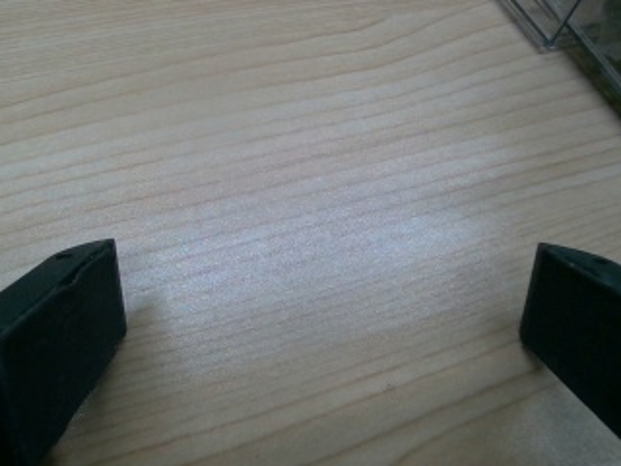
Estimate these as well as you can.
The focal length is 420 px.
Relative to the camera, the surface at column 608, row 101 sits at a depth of 161 mm.
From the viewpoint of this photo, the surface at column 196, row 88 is 141 mm away.
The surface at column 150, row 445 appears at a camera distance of 97 mm.
